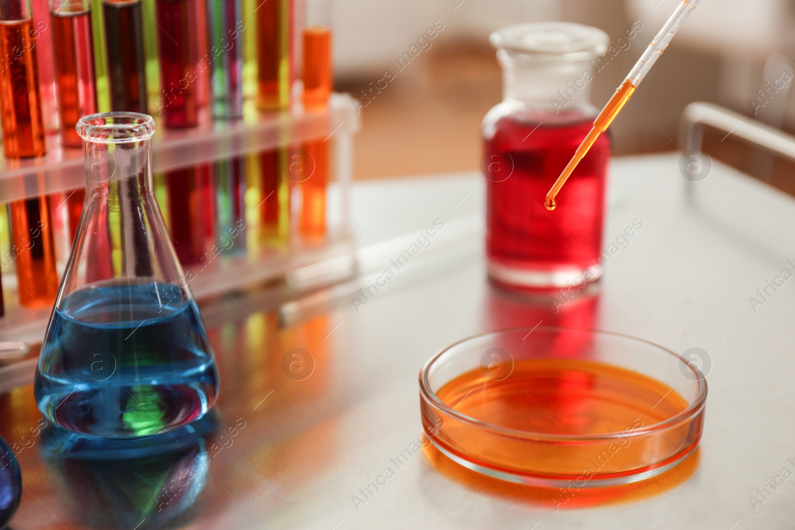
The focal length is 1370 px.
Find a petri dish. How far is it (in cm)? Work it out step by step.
Position in the image: (563, 405)
Opposite edges: (420, 401), (703, 413)
Span in the image = sqrt((703 - 420)**2 + (413 - 401)**2) = 283 px
Real span ~ 11.5 cm
Distance = focal length * real span / span in the image = 1370 * 11.5 / 283 = 55.7 cm
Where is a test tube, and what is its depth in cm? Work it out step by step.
Position in the image: (34, 253)
Opposite edges: (0, 2), (40, 307)
Span in the image = sqrt((40 - 0)**2 + (307 - 2)**2) = 308 px
Real span ~ 13.2 cm
Distance = focal length * real span / span in the image = 1370 * 13.2 / 308 = 58.7 cm
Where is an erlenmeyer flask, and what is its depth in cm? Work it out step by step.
Position in the image: (122, 303)
Opposite edges: (118, 112), (127, 434)
Span in the image = sqrt((127 - 118)**2 + (434 - 112)**2) = 322 px
Real span ~ 12.5 cm
Distance = focal length * real span / span in the image = 1370 * 12.5 / 322 = 53.2 cm
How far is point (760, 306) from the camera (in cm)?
65.6
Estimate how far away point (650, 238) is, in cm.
74.0
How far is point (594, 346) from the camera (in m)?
0.59
